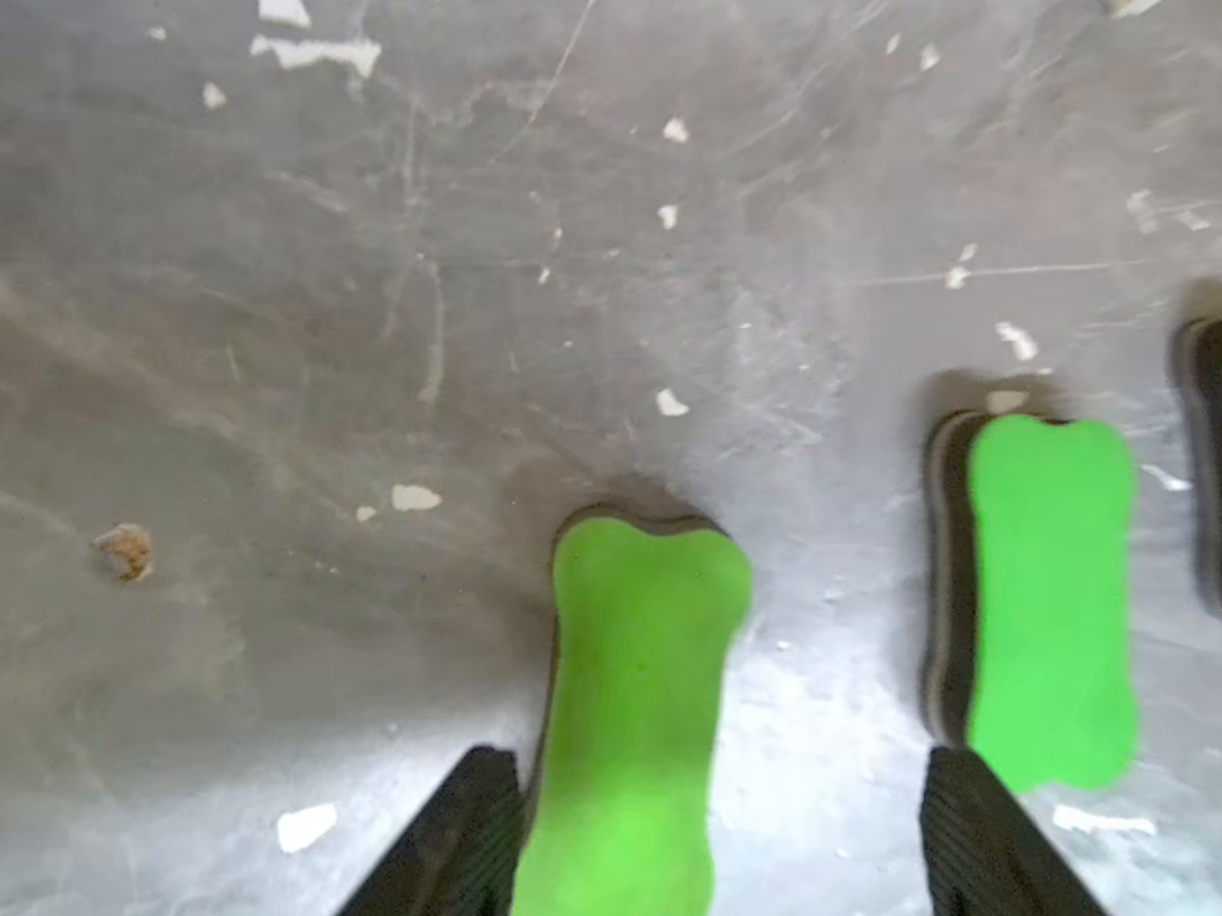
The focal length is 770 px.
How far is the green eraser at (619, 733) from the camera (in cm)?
14.3
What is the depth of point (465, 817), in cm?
8.5
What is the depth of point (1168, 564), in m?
0.191
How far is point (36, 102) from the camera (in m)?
0.145
